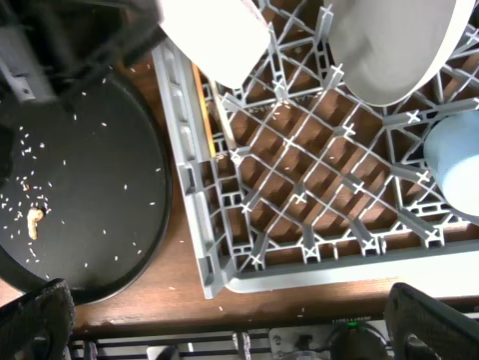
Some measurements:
Question: I need to line up with the white cup at pixel <474, 154>. How far sideways? I need it in mm.
Answer: 201 mm right.

Question: Robot self-check: advance 84 mm in gripper direction; still short of the white cup at pixel <474, 154>?
Answer: Yes.

